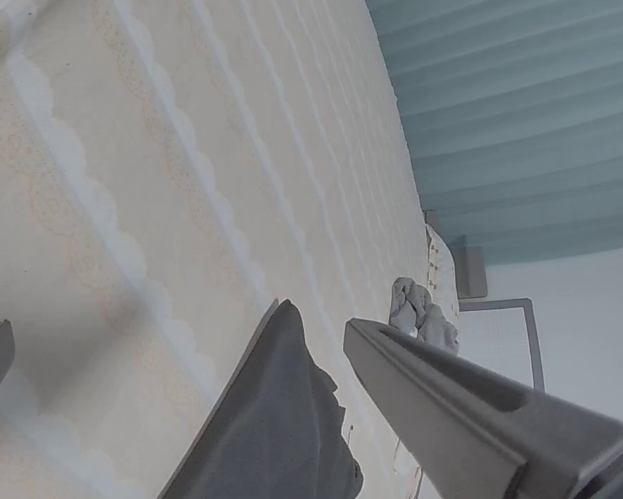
distance from camera to the surface at x=145, y=88 - 6.1 inches
greater camera distance (the surface at x=261, y=82, the surface at x=156, y=304) - the surface at x=261, y=82
the surface at x=151, y=487 depth estimate - 6.4 inches
the surface at x=347, y=12 z distance from camera - 27.1 inches
the surface at x=48, y=54 camera distance - 4.0 inches
distance from camera to the surface at x=128, y=43 - 5.6 inches
the surface at x=128, y=43 distance from the surface at x=145, y=88 - 1.0 inches
